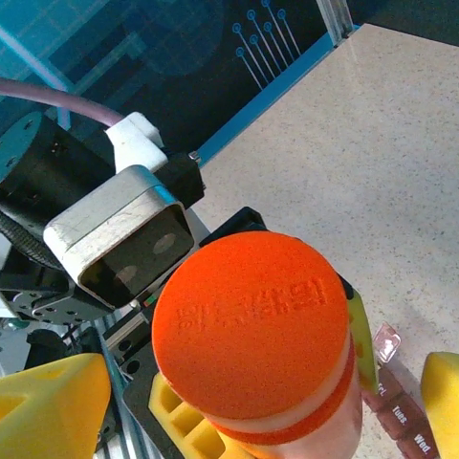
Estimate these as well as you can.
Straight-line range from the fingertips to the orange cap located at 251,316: 2.1 cm.
